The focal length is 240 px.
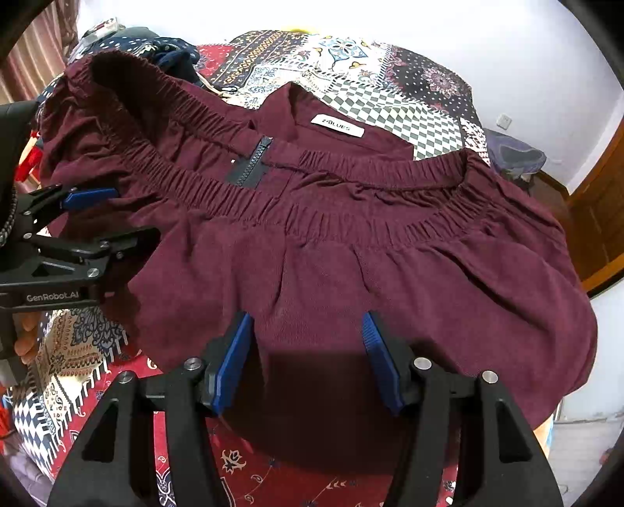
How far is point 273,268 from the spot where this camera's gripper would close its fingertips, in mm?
36

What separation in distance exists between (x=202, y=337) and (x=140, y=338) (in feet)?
0.138

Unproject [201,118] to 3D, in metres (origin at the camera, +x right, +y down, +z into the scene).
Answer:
(-0.101, -0.138, 0.193)

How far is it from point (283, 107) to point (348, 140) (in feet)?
0.265

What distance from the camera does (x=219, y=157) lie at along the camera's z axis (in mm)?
203

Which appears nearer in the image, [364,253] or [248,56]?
[364,253]

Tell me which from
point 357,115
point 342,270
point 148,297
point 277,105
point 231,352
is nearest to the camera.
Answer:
point 231,352

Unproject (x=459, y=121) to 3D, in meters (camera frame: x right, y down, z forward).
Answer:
(0.322, -0.283, 0.363)

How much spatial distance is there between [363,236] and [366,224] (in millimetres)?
11

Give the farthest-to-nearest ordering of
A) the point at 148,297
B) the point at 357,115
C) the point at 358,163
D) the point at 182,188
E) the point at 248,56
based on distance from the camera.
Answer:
the point at 248,56
the point at 357,115
the point at 358,163
the point at 182,188
the point at 148,297

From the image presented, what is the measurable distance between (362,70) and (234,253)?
0.492 m

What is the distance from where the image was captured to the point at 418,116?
1.144 feet

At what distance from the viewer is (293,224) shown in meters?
0.171

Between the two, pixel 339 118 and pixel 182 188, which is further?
pixel 339 118

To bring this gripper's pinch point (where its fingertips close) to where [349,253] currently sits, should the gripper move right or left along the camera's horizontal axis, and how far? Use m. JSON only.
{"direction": "right", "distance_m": 0.029}

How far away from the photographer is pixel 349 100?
34.3 centimetres

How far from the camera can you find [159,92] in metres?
0.157

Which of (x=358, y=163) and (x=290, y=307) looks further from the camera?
(x=358, y=163)

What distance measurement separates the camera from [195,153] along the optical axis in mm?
195

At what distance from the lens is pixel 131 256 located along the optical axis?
129 millimetres

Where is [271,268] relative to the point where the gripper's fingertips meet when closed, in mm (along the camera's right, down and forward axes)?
(-20, -31, 7)

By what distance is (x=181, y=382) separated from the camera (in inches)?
2.44

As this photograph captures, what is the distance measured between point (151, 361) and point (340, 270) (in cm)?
14.6

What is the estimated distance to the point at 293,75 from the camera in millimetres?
370

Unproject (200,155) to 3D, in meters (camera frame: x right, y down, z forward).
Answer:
(-0.097, -0.097, 0.196)

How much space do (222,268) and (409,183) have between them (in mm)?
166

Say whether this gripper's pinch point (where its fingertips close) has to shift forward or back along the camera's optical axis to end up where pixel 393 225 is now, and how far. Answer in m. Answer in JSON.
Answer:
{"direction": "forward", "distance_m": 0.043}
